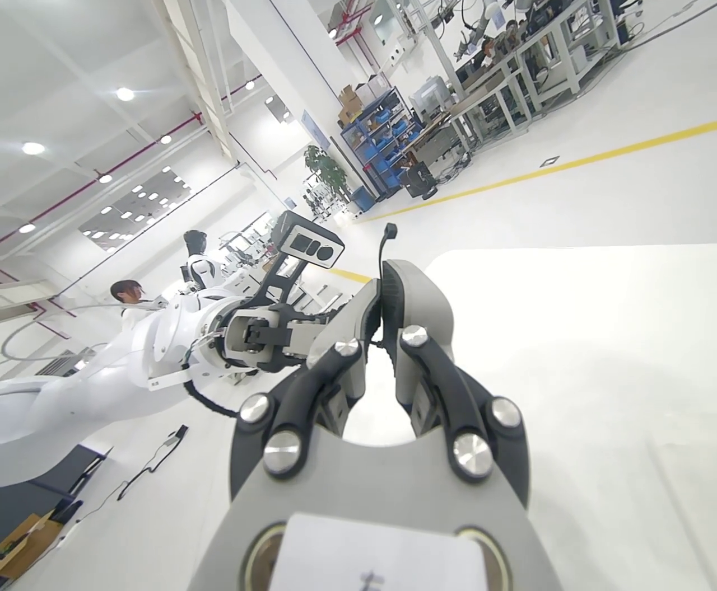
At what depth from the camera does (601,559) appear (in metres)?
0.180

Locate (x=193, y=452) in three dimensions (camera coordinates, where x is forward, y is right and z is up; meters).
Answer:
(2.311, -1.725, -1.628)

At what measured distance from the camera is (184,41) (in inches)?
167.52

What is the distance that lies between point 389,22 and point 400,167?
133.33 inches

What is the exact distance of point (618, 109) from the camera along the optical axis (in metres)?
2.059

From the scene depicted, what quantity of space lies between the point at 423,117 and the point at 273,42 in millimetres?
2507

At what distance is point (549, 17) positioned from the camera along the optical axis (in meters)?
2.698

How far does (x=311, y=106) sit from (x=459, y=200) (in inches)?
122.11

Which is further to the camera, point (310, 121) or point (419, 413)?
point (310, 121)

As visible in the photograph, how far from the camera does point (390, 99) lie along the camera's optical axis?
13.944ft

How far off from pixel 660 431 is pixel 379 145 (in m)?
4.911

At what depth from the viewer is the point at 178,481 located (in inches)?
82.76

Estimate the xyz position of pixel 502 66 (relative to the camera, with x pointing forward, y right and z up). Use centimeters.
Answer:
(307.4, 150.2, 258.9)

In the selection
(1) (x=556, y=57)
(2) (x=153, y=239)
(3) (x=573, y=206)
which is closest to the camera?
(3) (x=573, y=206)

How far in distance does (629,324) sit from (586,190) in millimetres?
1783

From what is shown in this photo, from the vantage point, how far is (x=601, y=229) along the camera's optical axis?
1306mm

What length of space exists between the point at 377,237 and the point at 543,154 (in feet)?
6.976

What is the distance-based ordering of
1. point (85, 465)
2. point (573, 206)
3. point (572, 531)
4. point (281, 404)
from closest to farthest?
point (281, 404)
point (572, 531)
point (573, 206)
point (85, 465)

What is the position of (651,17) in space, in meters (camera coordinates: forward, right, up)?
(3.017, 3.342, 3.202)

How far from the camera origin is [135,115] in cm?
492.6

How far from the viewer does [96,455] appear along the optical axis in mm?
3713

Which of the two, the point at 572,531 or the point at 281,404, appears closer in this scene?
the point at 281,404

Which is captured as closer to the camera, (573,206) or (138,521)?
(573,206)
